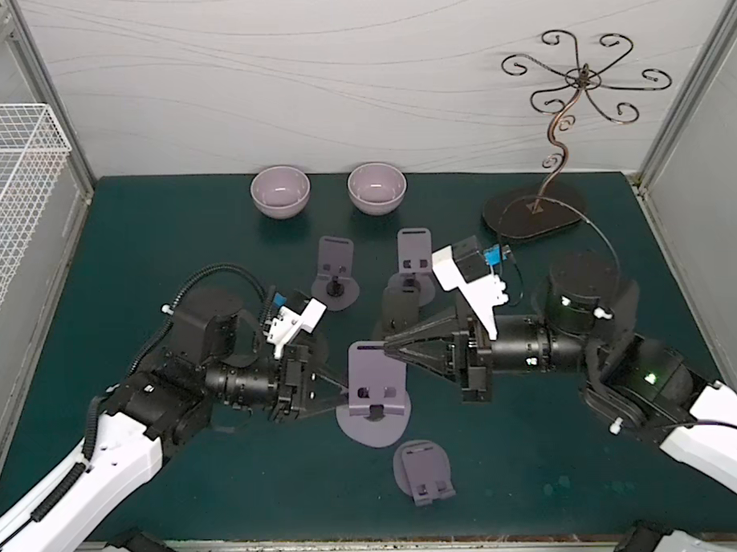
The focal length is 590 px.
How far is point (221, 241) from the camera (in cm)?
126.6
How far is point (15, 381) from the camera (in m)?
1.002
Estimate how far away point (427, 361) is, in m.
0.587
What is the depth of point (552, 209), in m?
1.160
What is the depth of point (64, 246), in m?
1.191
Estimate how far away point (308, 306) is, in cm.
70.6
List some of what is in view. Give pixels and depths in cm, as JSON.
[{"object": "brown metal jewelry tree", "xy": [515, 214], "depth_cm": 116.9}]
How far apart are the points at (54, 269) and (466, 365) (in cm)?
90.5
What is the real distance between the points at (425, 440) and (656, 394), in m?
0.454
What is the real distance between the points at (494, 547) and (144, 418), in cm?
54.8
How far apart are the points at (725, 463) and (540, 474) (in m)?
0.429
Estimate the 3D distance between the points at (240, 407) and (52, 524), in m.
0.219
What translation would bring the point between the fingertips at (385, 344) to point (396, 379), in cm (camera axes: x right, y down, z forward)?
1.2, 3.9, 1.2
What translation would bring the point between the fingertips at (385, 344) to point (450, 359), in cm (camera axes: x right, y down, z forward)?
6.3, 1.1, -1.7
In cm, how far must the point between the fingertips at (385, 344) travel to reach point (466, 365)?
8.2
